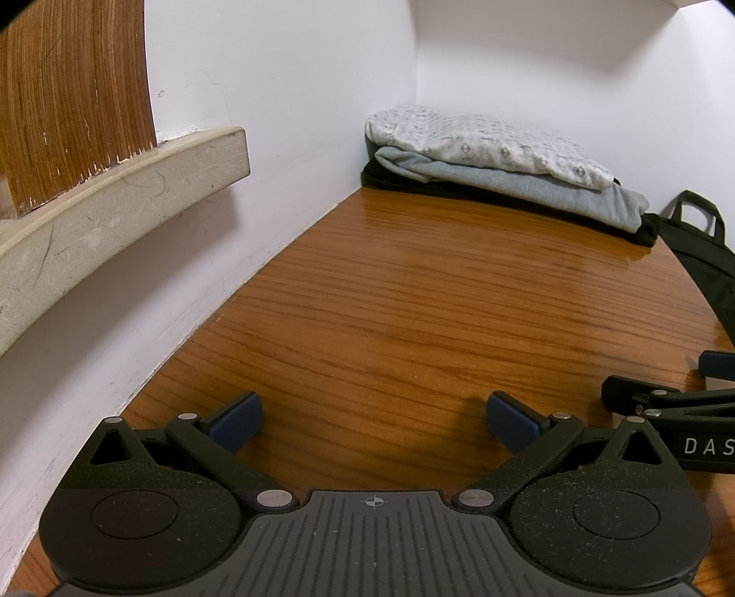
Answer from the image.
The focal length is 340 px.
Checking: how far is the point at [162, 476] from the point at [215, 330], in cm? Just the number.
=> 13.1
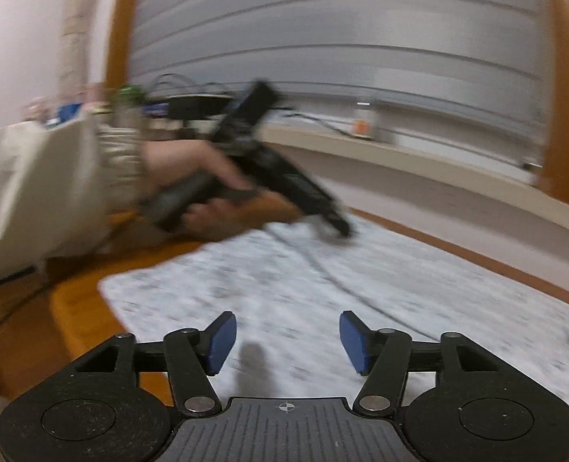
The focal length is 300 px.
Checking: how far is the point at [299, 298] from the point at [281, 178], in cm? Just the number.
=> 13.0
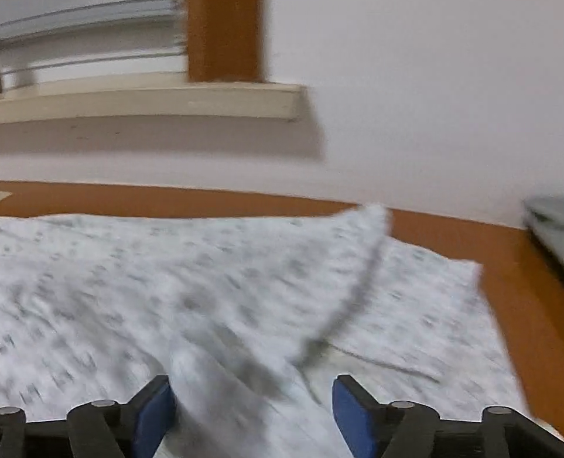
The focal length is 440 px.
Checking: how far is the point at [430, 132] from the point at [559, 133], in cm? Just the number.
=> 13.9
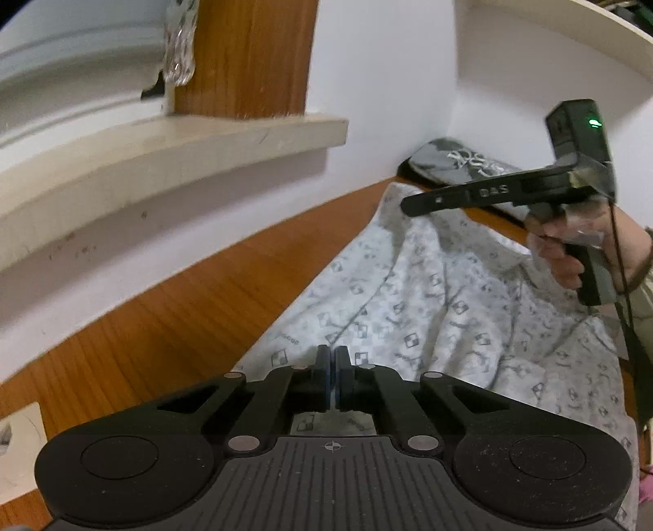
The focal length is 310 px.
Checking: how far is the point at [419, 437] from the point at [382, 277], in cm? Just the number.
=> 19.1
